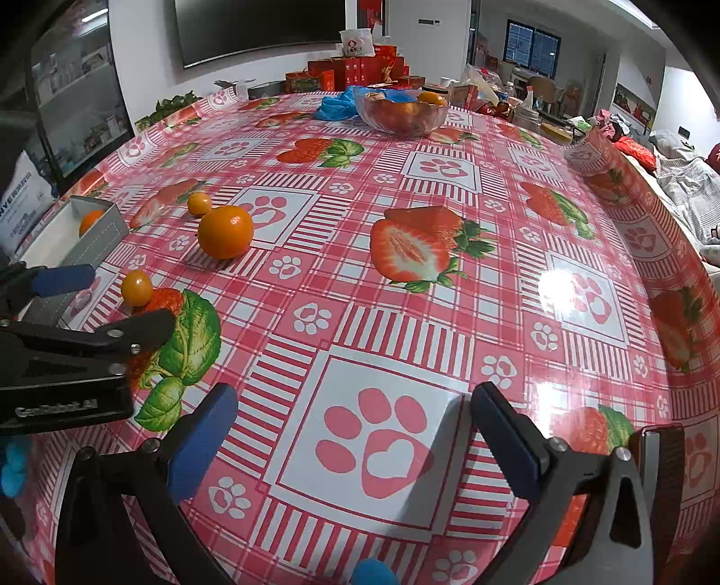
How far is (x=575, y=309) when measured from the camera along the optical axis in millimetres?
138

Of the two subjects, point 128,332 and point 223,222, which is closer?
point 128,332

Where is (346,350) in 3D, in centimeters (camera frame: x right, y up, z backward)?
(-0.3, -2.0, -12.6)

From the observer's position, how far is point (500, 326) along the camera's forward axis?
13.3cm

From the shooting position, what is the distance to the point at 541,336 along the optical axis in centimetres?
12.8

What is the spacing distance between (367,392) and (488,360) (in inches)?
2.39

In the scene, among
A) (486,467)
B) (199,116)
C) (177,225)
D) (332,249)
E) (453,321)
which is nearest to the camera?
(486,467)

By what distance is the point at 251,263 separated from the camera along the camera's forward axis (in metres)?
0.161

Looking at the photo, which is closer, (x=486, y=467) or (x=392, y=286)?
(x=486, y=467)

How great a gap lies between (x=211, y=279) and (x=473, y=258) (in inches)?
6.46

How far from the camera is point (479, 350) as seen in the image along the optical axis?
125 millimetres

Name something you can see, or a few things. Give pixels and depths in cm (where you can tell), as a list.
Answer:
- tablecloth (450, 315): 13.7 cm
- clear bowl (401, 112)
- blue plastic bag (338, 103): 32.3 cm

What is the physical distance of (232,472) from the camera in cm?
9.2

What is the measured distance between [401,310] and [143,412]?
0.145 meters

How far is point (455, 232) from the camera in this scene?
0.577 feet

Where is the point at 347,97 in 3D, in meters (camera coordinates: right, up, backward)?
(-0.009, 0.318, -0.331)

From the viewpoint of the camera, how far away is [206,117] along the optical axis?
412 millimetres

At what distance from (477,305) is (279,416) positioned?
0.374 ft
